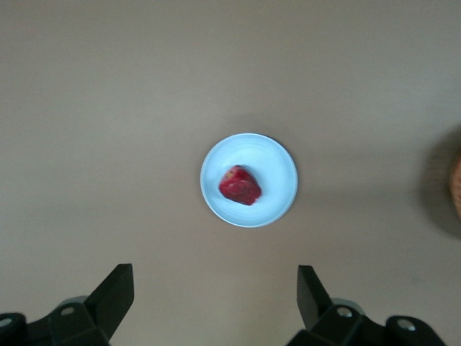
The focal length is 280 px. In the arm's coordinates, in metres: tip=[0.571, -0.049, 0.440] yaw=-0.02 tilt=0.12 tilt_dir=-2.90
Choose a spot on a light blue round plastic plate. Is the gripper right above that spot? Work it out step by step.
Light blue round plastic plate: pixel (255, 151)
Where the gripper would land: (250, 185)
Offset right in the picture ~ 0.007 m
Offset up in the picture ~ 0.062 m
Picture right, in the arm's axes = (cos(yaw), sin(yaw)) = (cos(-0.02), sin(-0.02)) = (1.000, -0.020)
Picture up, in the arm's axes = (-sin(yaw), cos(yaw)) = (0.020, 1.000)
Move = offset right * picture right + offset up * picture up = 0.007 * (1.000, -0.020) + 0.062 * (0.020, 1.000) = (0.008, 0.062) m
Target = tip + move = (0.571, -0.049) + (0.008, 0.062) = (0.579, 0.013) m
Distance to move = sqrt(0.008**2 + 0.062**2) = 0.063 m
Lined up (within 0.02 m)? 0.063 >= 0.02, so no
